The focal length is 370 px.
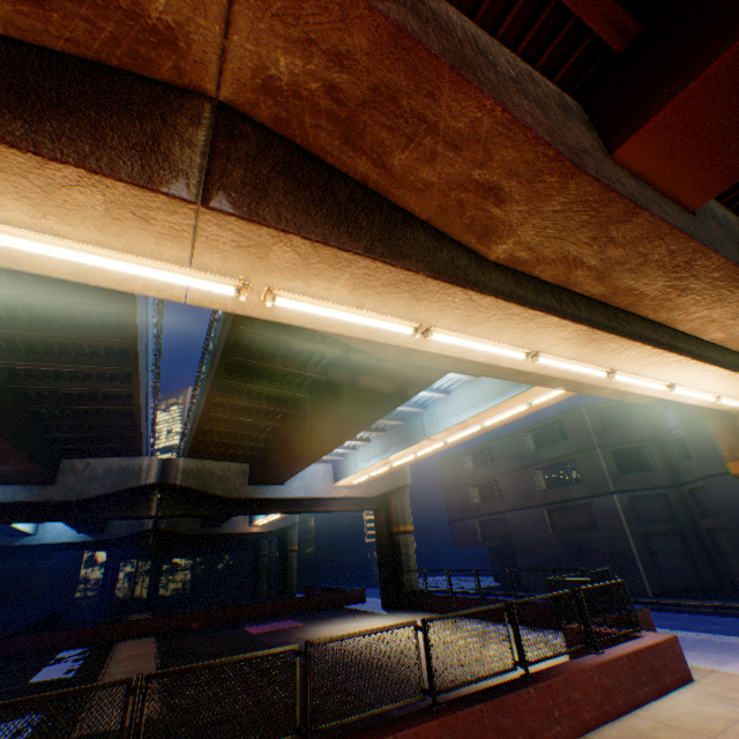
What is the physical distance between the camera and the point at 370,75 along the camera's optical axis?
3.49 m

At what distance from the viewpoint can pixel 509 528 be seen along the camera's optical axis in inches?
1192

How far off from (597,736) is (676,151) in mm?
9847

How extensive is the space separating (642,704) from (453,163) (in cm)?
1133

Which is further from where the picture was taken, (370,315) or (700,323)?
(700,323)

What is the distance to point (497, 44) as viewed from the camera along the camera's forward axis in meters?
4.55

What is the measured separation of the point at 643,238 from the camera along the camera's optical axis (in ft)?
16.0

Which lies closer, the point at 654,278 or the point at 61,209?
the point at 61,209

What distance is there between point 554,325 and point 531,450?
1065 inches

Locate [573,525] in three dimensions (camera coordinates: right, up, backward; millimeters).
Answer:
(14332, -11003, -25984)

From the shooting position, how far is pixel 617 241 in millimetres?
4902

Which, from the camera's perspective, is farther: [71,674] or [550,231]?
[71,674]

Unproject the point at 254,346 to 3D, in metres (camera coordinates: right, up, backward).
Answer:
(-3.57, 0.70, -11.49)

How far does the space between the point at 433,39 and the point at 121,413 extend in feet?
56.3

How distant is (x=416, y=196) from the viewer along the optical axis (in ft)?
14.5

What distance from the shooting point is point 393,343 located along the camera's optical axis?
557 centimetres

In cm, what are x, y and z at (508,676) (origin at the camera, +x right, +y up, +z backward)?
(388, -856, -1031)

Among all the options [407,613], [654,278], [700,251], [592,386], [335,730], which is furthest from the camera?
[407,613]

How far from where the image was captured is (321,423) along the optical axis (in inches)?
518

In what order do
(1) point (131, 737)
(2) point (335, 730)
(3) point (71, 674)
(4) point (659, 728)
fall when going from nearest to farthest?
(1) point (131, 737) → (4) point (659, 728) → (2) point (335, 730) → (3) point (71, 674)

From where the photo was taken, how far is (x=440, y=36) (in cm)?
362

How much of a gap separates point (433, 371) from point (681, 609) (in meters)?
19.9

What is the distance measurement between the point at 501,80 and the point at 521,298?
8.10 ft
